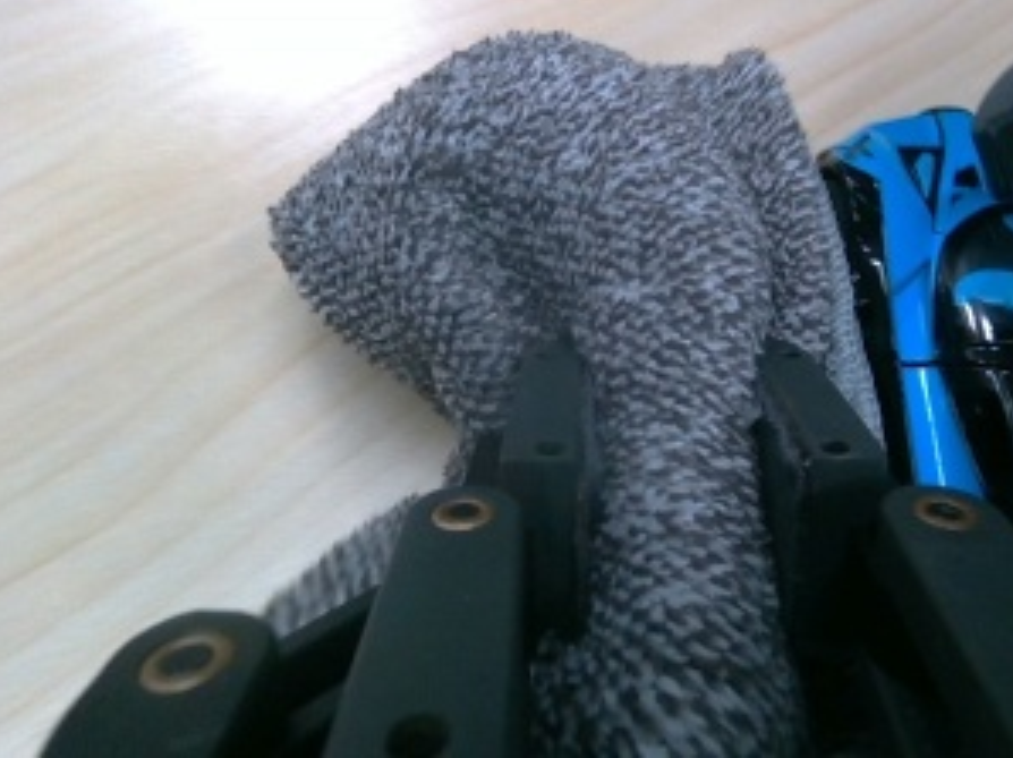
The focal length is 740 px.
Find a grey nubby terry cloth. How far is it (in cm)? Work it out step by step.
Pixel: (572, 192)
Edges: (469, 51), (791, 669)
Apparent span = sqrt((791 - 469)**2 + (669 - 51)**2) = 697 px
Actual span ~ 8.0 cm
Distance from the camera = focal length * actual span / apparent span = 740 * 8.0 / 697 = 8.5 cm
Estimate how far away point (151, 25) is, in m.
0.160
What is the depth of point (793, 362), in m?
0.085
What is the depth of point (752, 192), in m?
0.101
